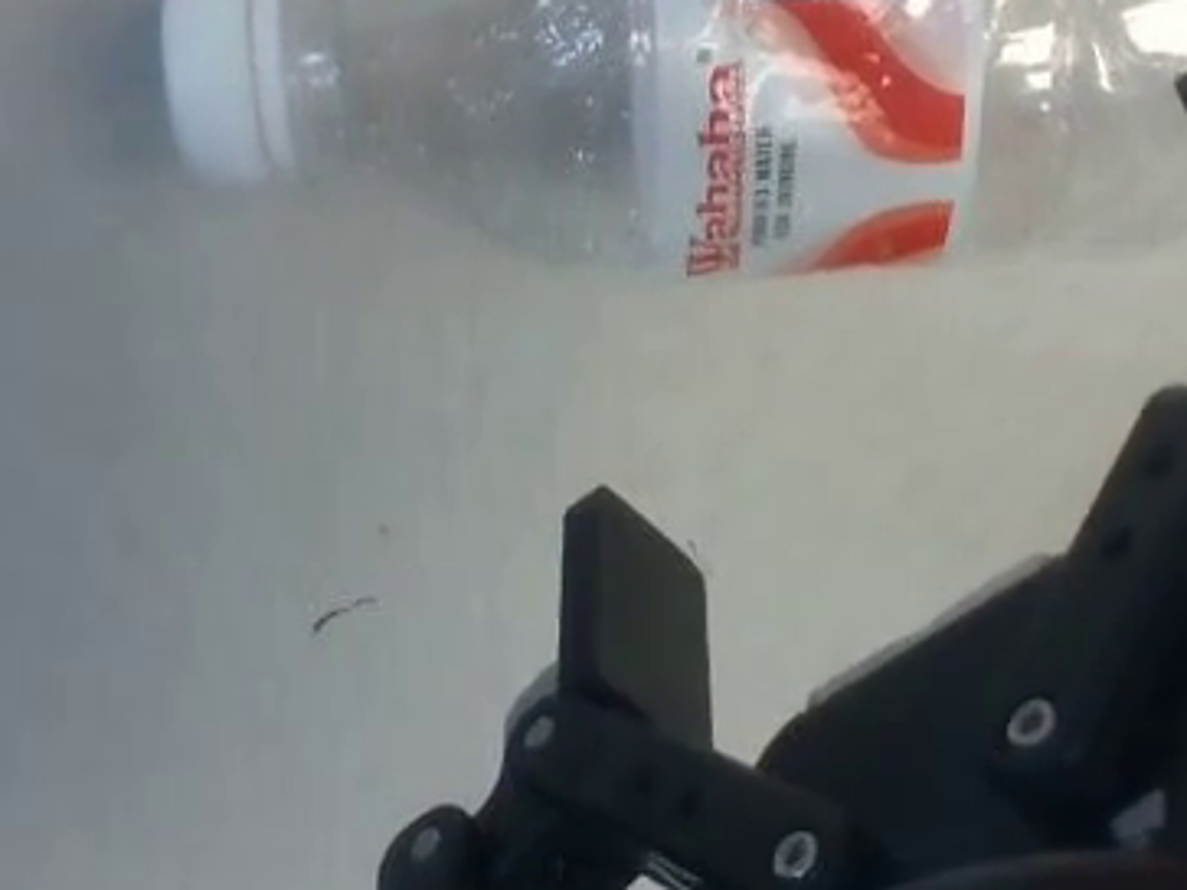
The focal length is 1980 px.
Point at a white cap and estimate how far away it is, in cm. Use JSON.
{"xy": [223, 17], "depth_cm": 30.0}
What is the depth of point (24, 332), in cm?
37.5
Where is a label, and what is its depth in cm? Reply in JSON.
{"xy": [812, 83], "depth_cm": 29.0}
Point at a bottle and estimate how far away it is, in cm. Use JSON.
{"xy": [711, 44], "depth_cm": 28.7}
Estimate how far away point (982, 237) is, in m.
0.313
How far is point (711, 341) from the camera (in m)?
0.393
